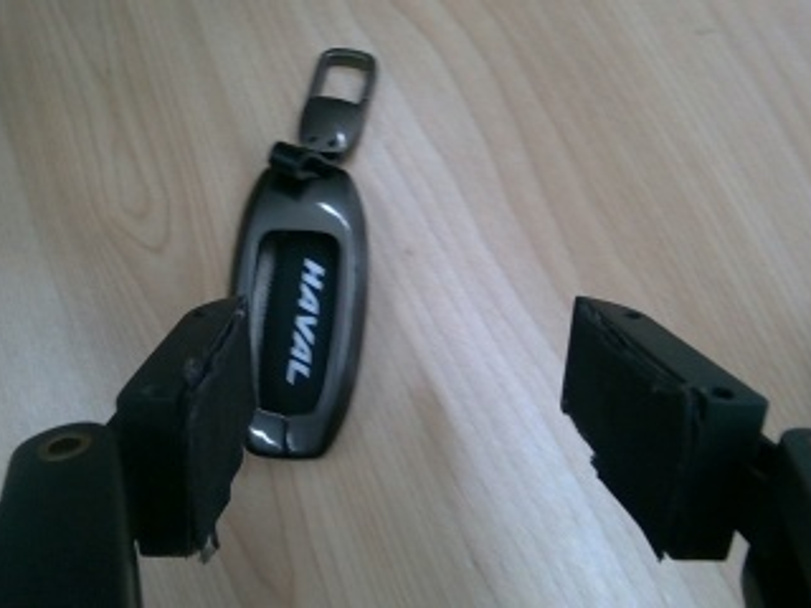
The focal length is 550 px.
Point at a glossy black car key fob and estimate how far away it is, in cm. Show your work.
Pixel: (300, 254)
Opposite edges: (294, 457), (306, 113)
Span in the image = sqrt((306 - 294)^2 + (457 - 113)^2) = 344 px
True span ≈ 11.1 cm
Distance = focal length * true span / span in the image = 550 * 11.1 / 344 = 17.7 cm
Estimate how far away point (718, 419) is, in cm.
6.7
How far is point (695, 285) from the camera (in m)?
0.18
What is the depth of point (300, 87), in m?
0.20
